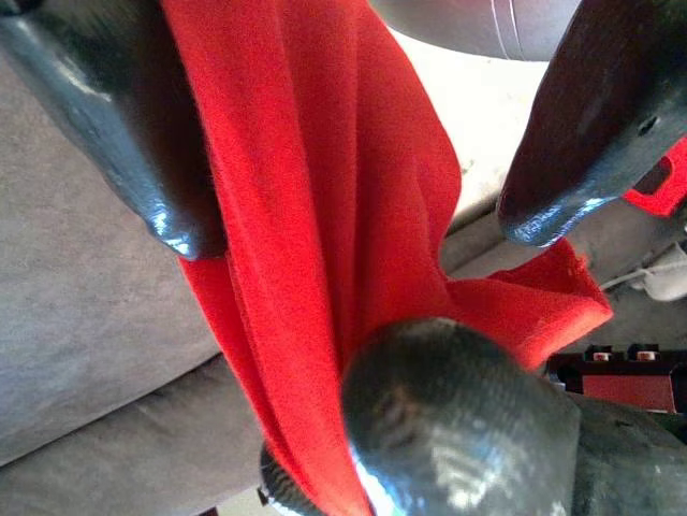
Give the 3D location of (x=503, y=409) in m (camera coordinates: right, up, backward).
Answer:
(0.018, -0.018, -0.049)

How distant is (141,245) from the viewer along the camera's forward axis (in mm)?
401

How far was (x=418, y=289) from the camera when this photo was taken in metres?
0.073

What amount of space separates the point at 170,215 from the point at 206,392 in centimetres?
59.0

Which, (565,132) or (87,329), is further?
(87,329)

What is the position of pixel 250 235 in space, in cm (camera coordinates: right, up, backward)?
(-1.4, 0.3, -6.4)

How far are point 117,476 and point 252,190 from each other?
26.91 inches

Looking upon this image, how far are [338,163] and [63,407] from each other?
58.5cm

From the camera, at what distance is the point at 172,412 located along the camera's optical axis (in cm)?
59.2

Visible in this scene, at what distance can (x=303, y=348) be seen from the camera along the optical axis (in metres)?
0.067

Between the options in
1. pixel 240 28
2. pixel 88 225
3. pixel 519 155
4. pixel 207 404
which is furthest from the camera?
pixel 207 404

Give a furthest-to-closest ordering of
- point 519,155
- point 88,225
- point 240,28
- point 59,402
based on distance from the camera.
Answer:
point 59,402, point 88,225, point 519,155, point 240,28

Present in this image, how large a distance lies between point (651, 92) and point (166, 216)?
2.82 inches

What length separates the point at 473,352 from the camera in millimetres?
54

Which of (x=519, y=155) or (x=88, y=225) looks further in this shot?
(x=88, y=225)

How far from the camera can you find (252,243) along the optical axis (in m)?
0.065

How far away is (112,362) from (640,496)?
53.4 centimetres

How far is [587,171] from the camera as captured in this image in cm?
6.8

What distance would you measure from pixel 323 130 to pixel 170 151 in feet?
0.096

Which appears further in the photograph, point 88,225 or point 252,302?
point 88,225

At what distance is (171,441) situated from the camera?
23.27 inches

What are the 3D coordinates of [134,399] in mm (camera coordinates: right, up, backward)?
(-297, -199, -592)

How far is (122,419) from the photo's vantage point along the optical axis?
59.0 centimetres
